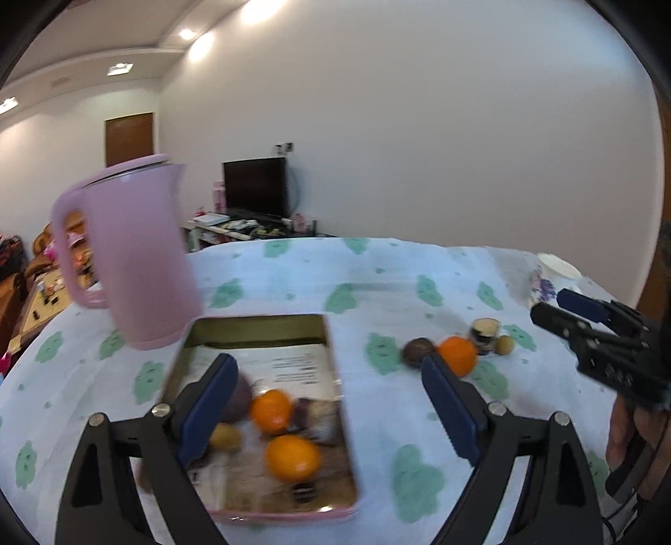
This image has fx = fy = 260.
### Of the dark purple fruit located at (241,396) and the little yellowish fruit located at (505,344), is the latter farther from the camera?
Yes.

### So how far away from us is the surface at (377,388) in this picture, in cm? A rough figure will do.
Roughly 24 centimeters.

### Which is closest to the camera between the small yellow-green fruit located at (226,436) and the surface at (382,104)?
The small yellow-green fruit located at (226,436).

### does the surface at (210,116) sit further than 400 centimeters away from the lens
No.

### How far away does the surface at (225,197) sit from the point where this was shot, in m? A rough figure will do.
Roughly 2.08 meters.

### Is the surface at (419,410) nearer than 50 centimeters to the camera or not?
Yes.

